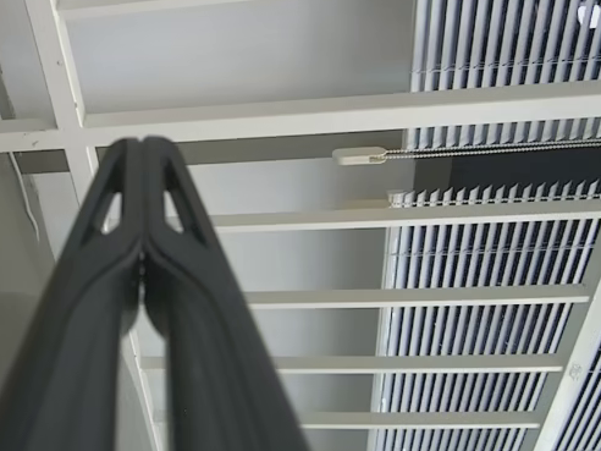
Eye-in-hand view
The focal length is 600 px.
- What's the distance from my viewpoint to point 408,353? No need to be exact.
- About 1.3m.
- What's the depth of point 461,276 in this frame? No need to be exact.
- Roughly 1.2m from the viewpoint.
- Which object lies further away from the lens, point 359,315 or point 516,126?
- Point 359,315 is farther.
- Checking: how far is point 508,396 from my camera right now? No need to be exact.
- Estimated at 1.4m.
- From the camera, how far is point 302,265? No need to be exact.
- Roughly 1.2m.
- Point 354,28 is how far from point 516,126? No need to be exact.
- roughly 0.3m
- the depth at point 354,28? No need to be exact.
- About 1.1m.
